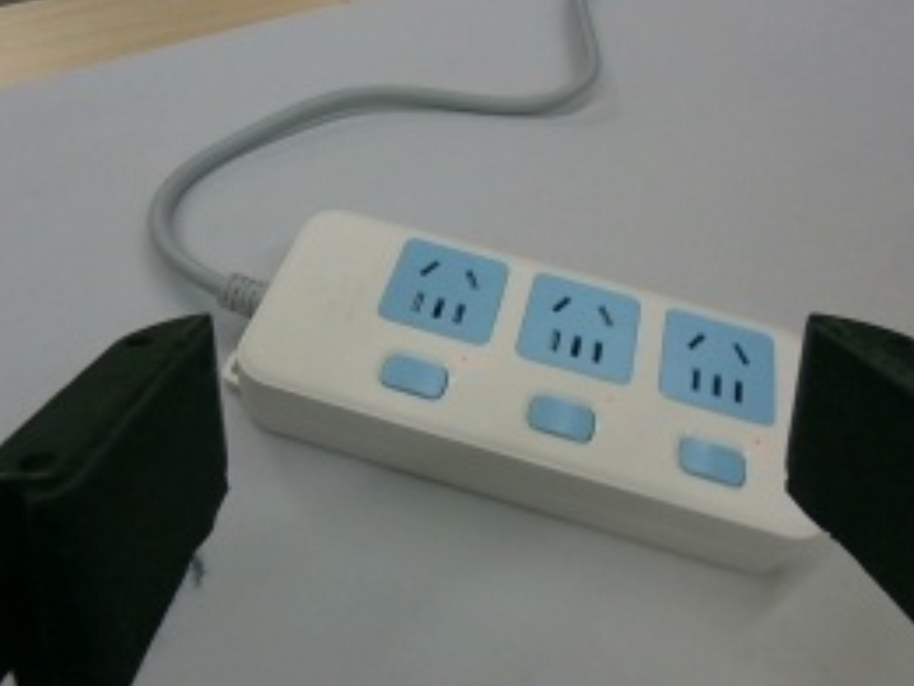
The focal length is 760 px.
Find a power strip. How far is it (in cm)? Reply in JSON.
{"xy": [544, 386], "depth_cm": 21.4}
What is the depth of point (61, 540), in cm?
6.4
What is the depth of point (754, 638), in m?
0.21
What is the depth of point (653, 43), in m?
0.40
